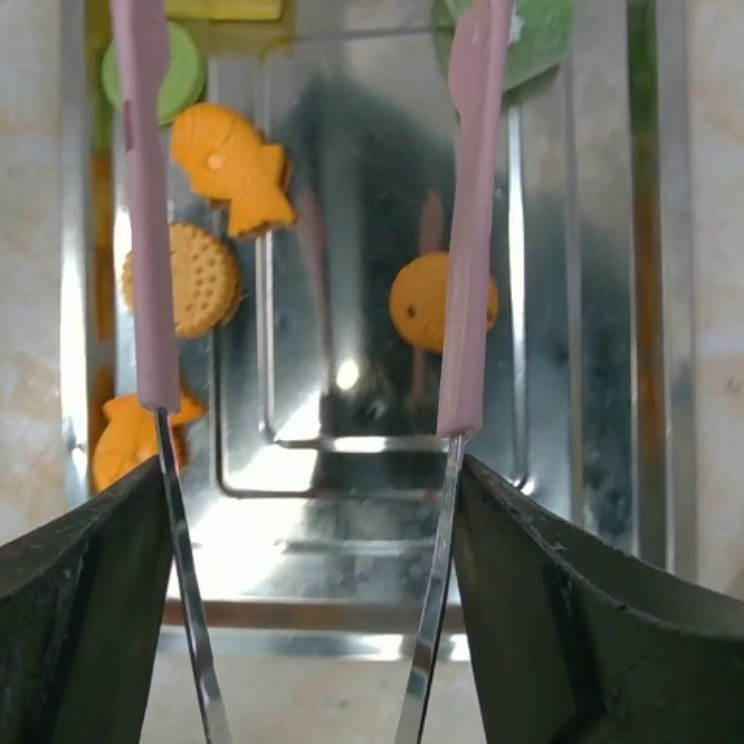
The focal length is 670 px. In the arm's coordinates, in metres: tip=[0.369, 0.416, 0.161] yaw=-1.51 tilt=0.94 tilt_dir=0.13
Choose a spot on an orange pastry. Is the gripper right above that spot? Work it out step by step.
Orange pastry: pixel (237, 171)
Where the gripper would land: (351, 447)
Error right in the image ≈ -0.045 m
Error up in the image ≈ 0.114 m
Image right, in the arm's axes = (cos(yaw), sin(yaw)) = (cos(-1.51), sin(-1.51)) = (0.061, -0.998)
Image up, in the arm's axes = (-sin(yaw), cos(yaw)) = (0.998, 0.061)
Move = error right * image right + error up * image up = -0.045 * (0.061, -0.998) + 0.114 * (0.998, 0.061) = (0.111, 0.052) m
Goal = tip + move = (0.369, 0.416) + (0.111, 0.052) = (0.480, 0.468) m
Distance to move = sqrt(0.111^2 + 0.052^2) = 0.123 m
Lined up (within 0.02 m)? 0.123 >= 0.02, so no
